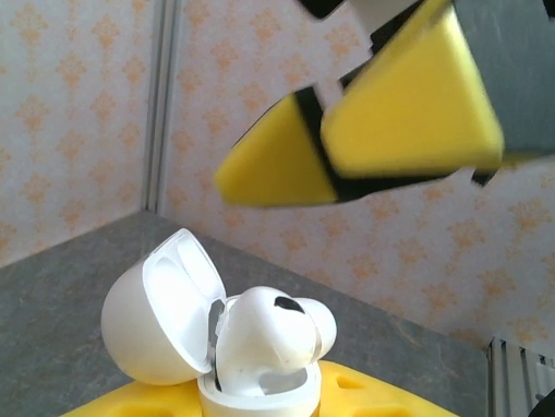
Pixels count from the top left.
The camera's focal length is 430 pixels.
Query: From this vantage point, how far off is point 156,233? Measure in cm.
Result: 83.2 cm
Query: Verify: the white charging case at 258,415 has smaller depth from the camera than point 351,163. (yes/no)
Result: yes
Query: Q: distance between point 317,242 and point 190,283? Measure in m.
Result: 0.746 m
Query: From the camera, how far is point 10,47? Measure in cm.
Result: 57.6 cm
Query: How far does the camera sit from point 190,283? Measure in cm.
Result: 8.8 cm
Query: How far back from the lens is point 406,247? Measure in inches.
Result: 29.9 in
